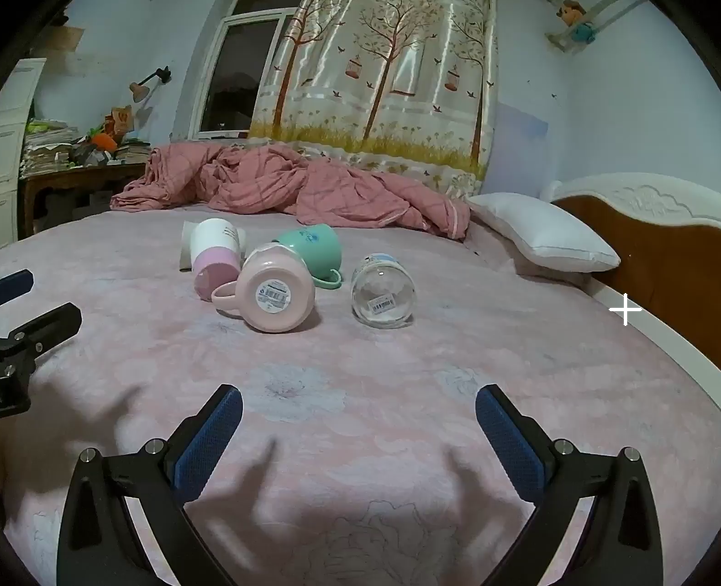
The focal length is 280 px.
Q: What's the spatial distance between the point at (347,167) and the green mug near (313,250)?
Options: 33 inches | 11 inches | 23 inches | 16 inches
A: 33 inches
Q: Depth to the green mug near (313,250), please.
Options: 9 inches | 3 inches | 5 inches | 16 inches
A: 16 inches
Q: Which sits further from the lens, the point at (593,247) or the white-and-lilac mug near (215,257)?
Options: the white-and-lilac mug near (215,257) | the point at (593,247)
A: the point at (593,247)
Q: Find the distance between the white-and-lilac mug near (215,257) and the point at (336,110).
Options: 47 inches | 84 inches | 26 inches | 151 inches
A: 47 inches
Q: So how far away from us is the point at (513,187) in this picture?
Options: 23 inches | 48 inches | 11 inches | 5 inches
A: 48 inches
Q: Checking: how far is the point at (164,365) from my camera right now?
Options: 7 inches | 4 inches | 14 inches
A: 7 inches
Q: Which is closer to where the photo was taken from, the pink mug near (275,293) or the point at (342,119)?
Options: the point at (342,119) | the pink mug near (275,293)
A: the pink mug near (275,293)
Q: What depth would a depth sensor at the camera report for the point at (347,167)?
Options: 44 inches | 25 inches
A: 44 inches
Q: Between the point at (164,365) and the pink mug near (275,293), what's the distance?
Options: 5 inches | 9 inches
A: 5 inches
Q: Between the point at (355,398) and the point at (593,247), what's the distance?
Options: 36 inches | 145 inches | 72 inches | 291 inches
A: 36 inches
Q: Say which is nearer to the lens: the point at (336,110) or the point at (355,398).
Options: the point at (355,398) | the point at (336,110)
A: the point at (355,398)
